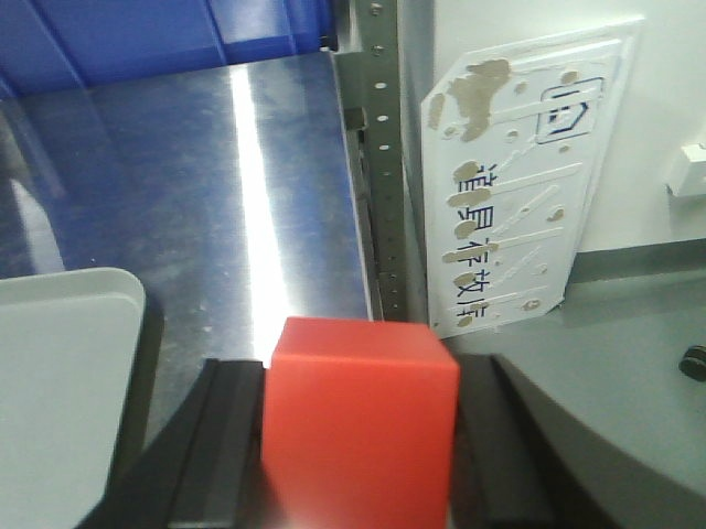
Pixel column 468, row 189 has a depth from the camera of nine hundred six millimetres.
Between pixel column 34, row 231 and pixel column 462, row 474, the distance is three hundred ninety-seven millimetres.
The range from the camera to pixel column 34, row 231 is three hundred ninety-nine millimetres.
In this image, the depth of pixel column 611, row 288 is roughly one thousand two hundred ten millimetres.
